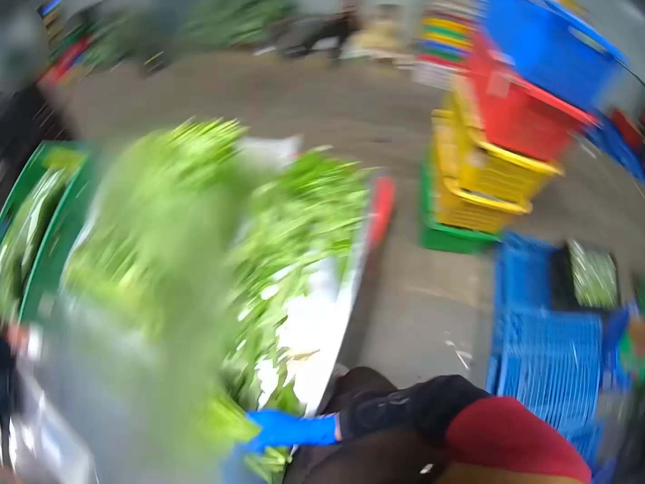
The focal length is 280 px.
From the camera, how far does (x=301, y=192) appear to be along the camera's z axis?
2.411ft

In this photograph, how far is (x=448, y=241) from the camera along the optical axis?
143.2 cm

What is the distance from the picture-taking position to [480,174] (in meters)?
0.974

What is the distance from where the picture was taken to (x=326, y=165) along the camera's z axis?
82.1 centimetres

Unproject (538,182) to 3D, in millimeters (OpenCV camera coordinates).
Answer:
(930, -239, 913)

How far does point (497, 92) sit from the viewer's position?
0.636m

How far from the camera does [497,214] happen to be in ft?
3.773

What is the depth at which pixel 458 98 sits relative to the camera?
897 mm

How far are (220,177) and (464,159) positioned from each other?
91.0cm

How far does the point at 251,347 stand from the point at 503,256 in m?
1.352

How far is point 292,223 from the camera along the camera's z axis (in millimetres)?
717

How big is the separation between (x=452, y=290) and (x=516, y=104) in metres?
1.051

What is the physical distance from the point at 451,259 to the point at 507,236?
0.367 meters

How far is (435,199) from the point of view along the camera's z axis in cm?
129.0

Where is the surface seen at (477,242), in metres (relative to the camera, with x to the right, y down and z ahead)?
(0.849, 0.014, 1.361)

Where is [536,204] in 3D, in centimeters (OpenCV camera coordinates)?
(99.0, -15.4, 100.3)
